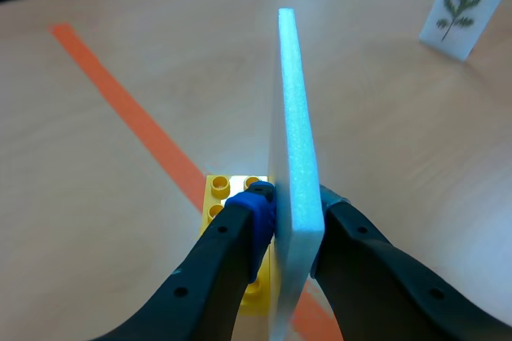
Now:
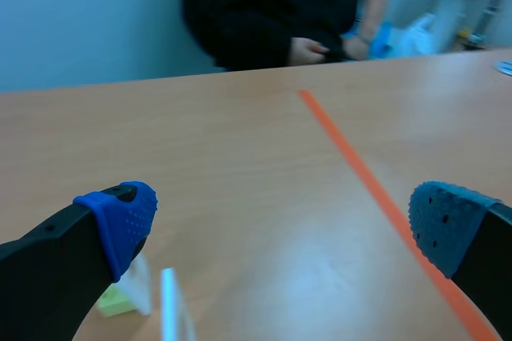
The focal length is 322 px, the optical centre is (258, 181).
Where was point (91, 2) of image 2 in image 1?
out of view
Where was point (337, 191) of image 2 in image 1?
[119, 164]
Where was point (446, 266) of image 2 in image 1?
on the gripper
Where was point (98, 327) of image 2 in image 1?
out of view
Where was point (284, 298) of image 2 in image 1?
out of view
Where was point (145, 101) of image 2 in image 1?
out of view
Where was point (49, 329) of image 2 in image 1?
on the gripper
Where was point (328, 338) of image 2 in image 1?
out of view
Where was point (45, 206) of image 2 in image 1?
out of view
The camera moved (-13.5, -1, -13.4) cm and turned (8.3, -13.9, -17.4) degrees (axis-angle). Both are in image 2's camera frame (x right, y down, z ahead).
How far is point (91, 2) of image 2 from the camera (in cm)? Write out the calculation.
In image 1: out of view, so can't triangulate
Estimated depth ≈ 64.1 cm
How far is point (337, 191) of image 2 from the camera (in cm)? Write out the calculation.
In image 1: (119, 164)
Lens distortion: small
With the camera's turn undone = (119, 164) rotated by (-8.3, 13.9, 17.4) degrees = (207, 183)
Shift in x = 207 − 337 = -130 px
Pixels from centre = 207 − 258 = -51 px
Depth = (focal length × move right − pixels from centre × move ahead) ÷ shift = (322 × (-13.5) − (-51) × (-13.4)) ÷ (-130) = (-4347 − 683.4) ÷ (-130) = -5030.4 ÷ (-130) = 38.7 cm
